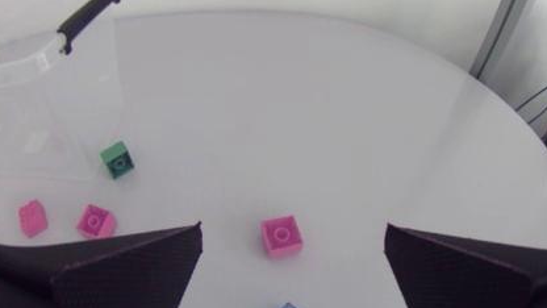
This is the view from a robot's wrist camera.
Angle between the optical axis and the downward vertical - 42°
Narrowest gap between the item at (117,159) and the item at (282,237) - 16.7 cm
